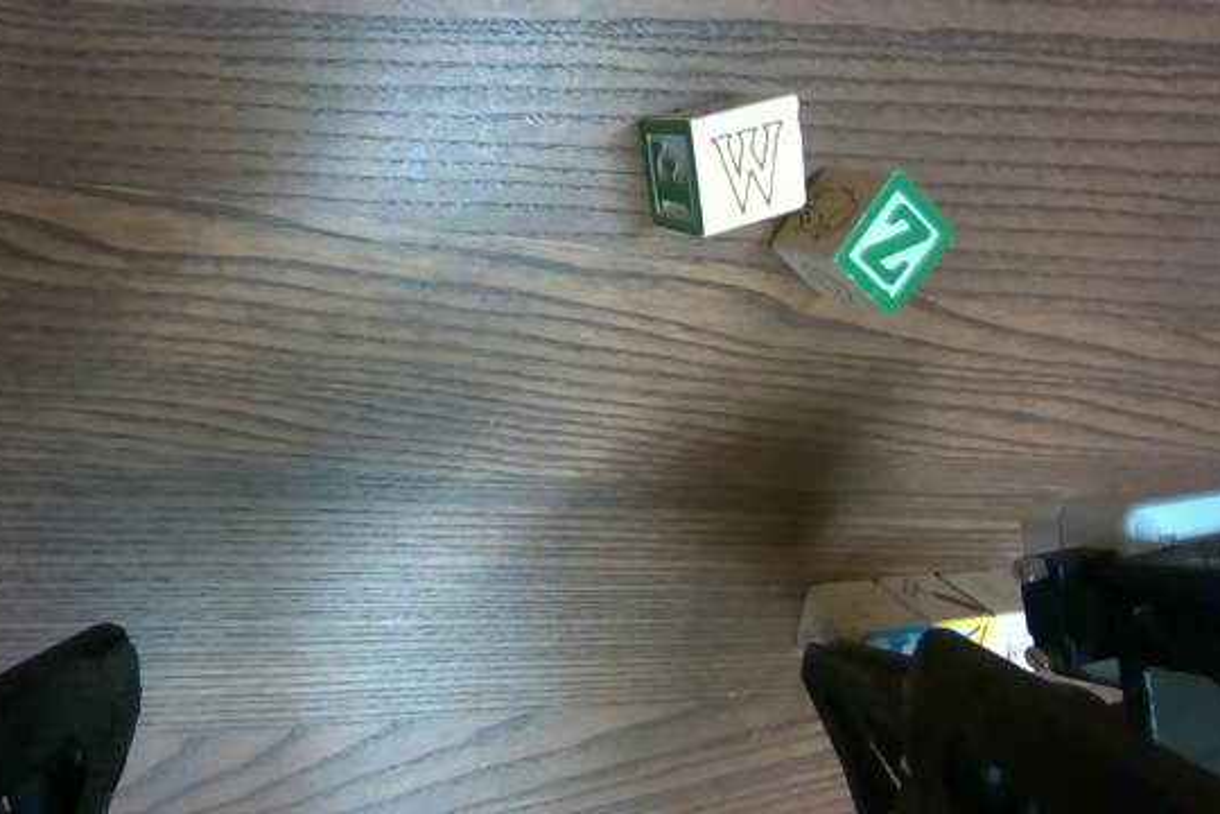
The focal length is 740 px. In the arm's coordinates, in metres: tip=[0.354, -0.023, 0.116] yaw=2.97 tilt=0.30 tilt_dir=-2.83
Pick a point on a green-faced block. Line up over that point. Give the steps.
Green-faced block: at (866, 238)
Where the gripper would land: (392, 394)
Offset right in the image ≈ 0.127 m
Offset up in the image ≈ 0.044 m
Image right, in the arm's axes = (cos(yaw), sin(yaw)) = (cos(2.97), sin(2.97)) = (-0.985, 0.171)
Image up, in the arm's axes = (-sin(yaw), cos(yaw)) = (-0.171, -0.985)
Move = offset right × image right + offset up × image up = 0.127 × (-0.985, 0.171) + 0.044 × (-0.171, -0.985) = (-0.133, -0.022) m
Target = tip + move = (0.354, -0.023) + (-0.133, -0.022) = (0.221, -0.045) m
Distance to move = √((-0.133)² + (-0.022)²) = 0.135 m
Lined up before moving (within 0.02 m)? 0.135 ≥ 0.02, so no
